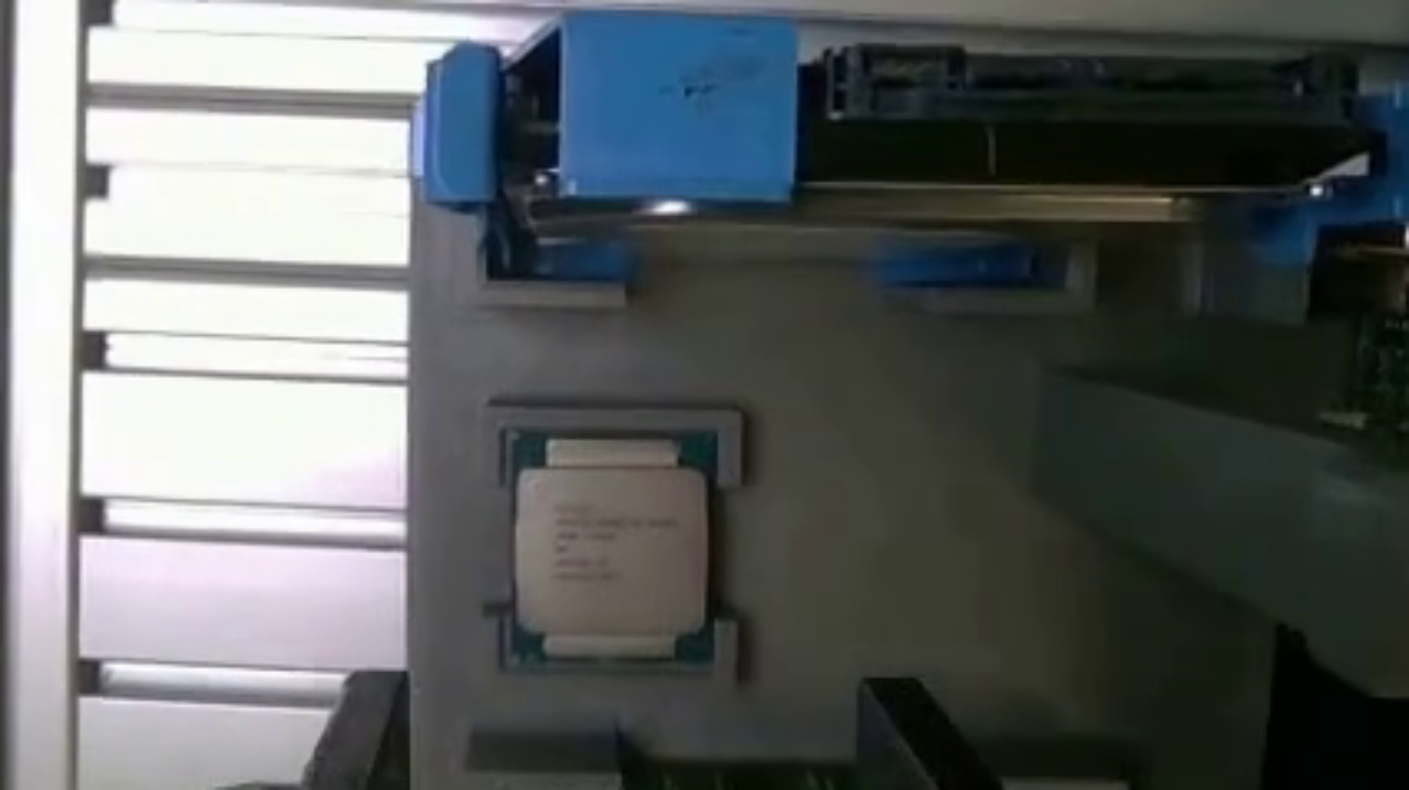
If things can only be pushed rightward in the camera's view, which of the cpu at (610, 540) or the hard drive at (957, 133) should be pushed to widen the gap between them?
The hard drive.
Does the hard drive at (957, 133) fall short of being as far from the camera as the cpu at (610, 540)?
Yes.
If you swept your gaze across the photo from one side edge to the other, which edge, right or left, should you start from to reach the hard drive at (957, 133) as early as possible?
Right.
